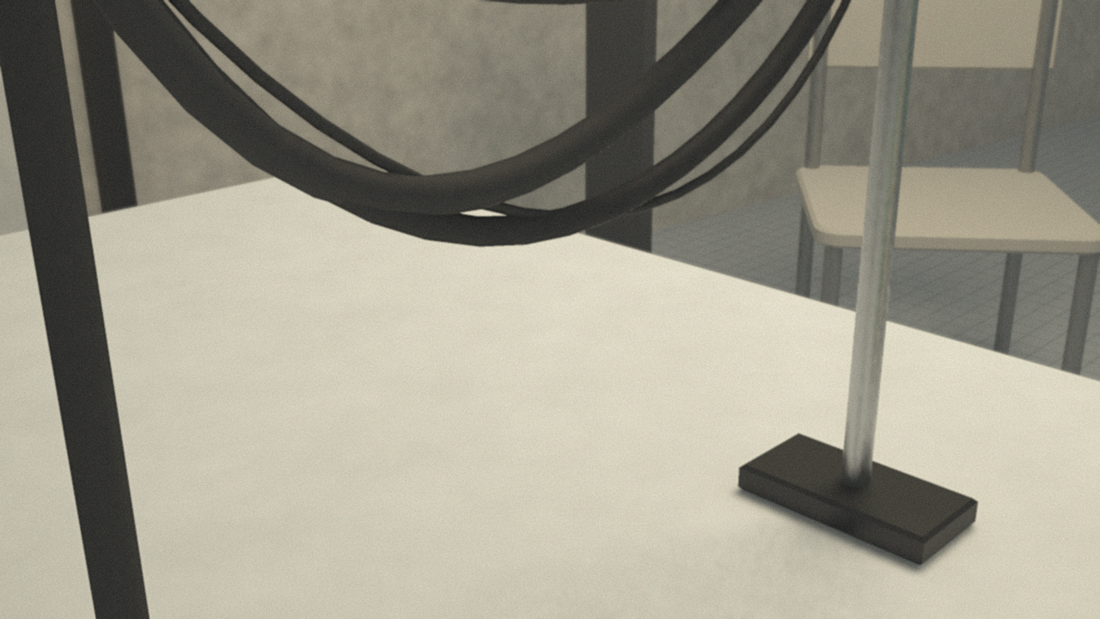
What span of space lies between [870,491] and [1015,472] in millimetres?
101

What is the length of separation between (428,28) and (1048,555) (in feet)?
7.722

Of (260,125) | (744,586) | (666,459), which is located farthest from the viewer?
(666,459)

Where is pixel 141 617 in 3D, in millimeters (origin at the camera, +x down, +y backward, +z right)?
(79, -301, -104)

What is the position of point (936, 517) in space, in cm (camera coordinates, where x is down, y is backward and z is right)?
(9.7, -55.3, 18.1)

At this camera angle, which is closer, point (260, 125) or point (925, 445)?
point (260, 125)

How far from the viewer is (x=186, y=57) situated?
0.892ft

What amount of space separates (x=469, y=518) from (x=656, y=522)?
0.092 m

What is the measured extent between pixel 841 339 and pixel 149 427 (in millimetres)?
446

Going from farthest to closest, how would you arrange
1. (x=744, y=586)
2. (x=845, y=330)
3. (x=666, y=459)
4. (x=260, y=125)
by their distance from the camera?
(x=845, y=330)
(x=666, y=459)
(x=744, y=586)
(x=260, y=125)

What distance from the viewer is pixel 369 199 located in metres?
0.320

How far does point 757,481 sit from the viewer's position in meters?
0.597

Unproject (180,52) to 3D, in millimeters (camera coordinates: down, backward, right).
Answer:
(-59, -271, -85)

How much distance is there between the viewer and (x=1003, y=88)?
14.147 feet

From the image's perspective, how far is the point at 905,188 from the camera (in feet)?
6.633

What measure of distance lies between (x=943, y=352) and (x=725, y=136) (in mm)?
406

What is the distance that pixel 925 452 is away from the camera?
2.115ft

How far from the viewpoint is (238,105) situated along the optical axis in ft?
0.934

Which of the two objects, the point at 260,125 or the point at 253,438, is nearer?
the point at 260,125

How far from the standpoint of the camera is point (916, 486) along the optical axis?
580mm

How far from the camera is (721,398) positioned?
711 millimetres

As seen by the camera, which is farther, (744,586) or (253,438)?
(253,438)

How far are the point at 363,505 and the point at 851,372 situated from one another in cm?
25.0
